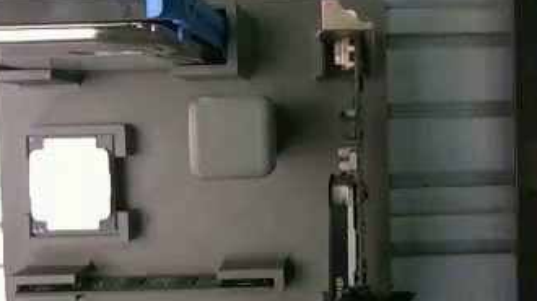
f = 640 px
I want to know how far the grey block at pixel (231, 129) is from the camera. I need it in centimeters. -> 22.0 cm.
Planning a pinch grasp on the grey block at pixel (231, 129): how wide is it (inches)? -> 1.1 in.
